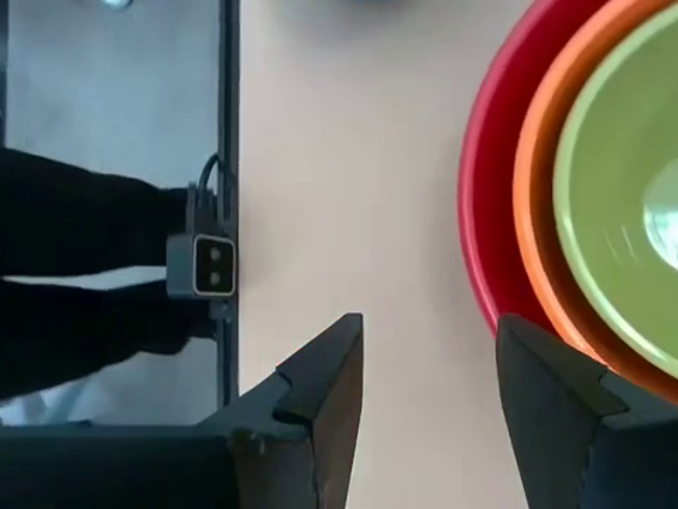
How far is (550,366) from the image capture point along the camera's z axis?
0.235ft

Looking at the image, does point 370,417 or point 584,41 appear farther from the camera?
point 370,417

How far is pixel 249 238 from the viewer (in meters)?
0.389

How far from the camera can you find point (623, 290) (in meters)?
0.217

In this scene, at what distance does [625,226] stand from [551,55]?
100 mm

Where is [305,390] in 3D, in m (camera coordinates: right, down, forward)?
(-0.005, 0.020, 0.067)

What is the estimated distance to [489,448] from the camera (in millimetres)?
302

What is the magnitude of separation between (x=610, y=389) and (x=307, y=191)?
0.325 m

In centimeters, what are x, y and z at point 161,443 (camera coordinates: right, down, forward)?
(-1.4, 1.5, 3.6)

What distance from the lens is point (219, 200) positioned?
392mm

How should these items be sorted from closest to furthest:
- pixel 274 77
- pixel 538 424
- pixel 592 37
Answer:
pixel 538 424 → pixel 592 37 → pixel 274 77

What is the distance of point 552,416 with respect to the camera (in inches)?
2.79

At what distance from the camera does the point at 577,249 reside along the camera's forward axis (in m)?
0.208

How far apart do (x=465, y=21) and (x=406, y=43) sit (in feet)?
0.155

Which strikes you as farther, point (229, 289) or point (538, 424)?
point (229, 289)

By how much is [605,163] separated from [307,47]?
26.3cm

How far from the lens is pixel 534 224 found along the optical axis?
0.212m

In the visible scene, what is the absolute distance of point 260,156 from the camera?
39.4 cm

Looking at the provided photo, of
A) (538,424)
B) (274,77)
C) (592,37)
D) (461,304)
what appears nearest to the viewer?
(538,424)

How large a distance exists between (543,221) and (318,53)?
255 millimetres

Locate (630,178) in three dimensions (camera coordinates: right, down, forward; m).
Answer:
(0.161, -0.042, 0.241)

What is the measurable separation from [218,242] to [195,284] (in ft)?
0.129

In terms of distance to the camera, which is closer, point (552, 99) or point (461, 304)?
point (552, 99)
